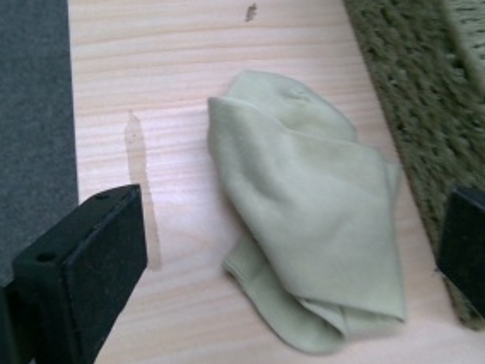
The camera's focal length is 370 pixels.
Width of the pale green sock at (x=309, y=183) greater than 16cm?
No

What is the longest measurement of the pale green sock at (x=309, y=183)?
Roughly 14.9cm

